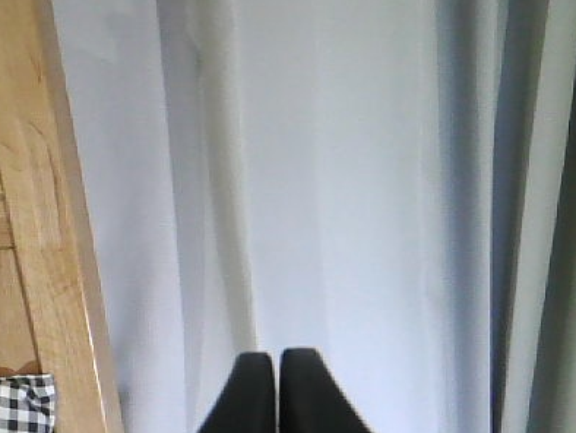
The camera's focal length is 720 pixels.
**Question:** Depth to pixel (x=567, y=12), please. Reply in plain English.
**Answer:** Pixel (x=567, y=12) is at a depth of 835 mm.

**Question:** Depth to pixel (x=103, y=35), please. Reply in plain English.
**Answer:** Pixel (x=103, y=35) is at a depth of 774 mm.

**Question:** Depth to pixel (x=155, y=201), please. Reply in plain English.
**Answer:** Pixel (x=155, y=201) is at a depth of 836 mm.

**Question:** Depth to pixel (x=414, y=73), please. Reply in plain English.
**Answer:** Pixel (x=414, y=73) is at a depth of 778 mm.

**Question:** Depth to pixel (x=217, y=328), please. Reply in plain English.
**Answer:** Pixel (x=217, y=328) is at a depth of 847 mm.

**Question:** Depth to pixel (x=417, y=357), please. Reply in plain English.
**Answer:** Pixel (x=417, y=357) is at a depth of 859 mm.

